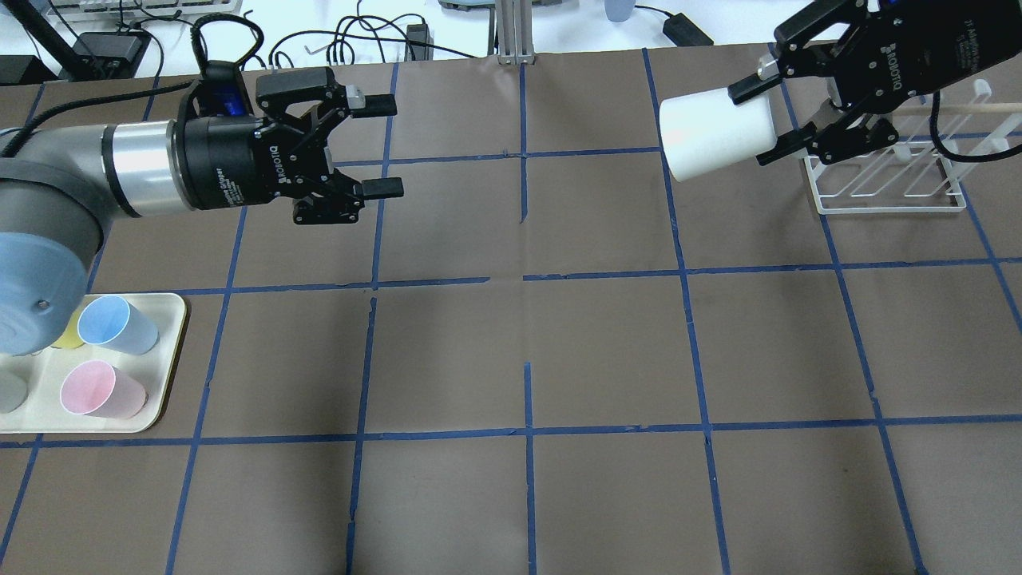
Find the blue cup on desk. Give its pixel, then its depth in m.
(616, 10), 1.179 m
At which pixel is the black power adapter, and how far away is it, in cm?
(678, 27), 116.3 cm
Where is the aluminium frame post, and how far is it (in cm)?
(515, 17), 97.1 cm
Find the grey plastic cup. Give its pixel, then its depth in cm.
(13, 382), 82.7 cm
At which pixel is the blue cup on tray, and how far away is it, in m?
(113, 322), 0.849 m
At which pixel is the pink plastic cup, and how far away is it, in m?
(93, 387), 0.805 m
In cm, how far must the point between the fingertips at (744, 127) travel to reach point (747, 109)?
2.7
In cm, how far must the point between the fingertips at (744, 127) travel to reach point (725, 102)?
3.2
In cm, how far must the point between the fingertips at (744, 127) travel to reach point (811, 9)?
9.6
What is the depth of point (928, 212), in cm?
89.3
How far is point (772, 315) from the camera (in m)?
0.836
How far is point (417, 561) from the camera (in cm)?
72.4
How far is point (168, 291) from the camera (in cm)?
90.5
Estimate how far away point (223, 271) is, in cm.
91.7
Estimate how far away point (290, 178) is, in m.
0.484
